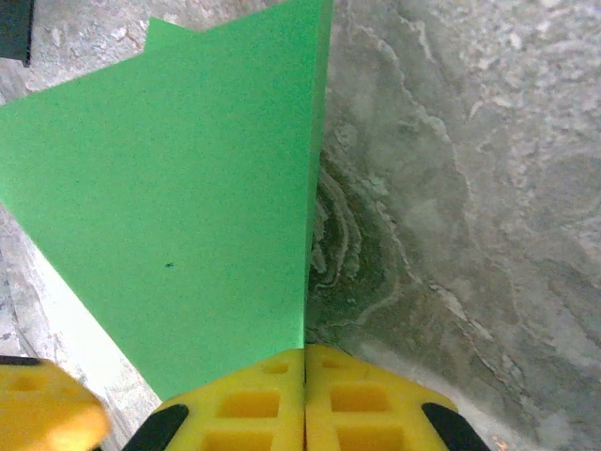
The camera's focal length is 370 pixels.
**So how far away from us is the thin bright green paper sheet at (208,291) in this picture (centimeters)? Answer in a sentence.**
The thin bright green paper sheet at (208,291) lies at roughly 11.9 cm from the camera.

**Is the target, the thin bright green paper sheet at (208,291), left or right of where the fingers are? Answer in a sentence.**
The lateral correction needed for the thin bright green paper sheet at (208,291) is to the left.

